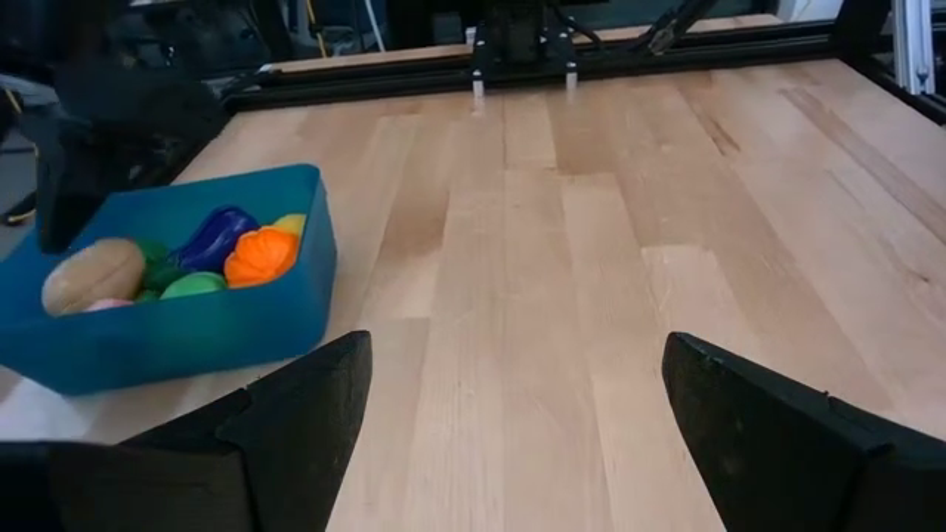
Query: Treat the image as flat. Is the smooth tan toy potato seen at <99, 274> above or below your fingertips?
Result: above
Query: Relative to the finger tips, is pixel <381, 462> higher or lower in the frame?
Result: lower
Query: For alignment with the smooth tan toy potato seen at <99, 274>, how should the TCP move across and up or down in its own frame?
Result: 23.6 centimeters to the left; 4.3 centimeters down
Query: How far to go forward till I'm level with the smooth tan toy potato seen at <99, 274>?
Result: ~16.7 centimeters
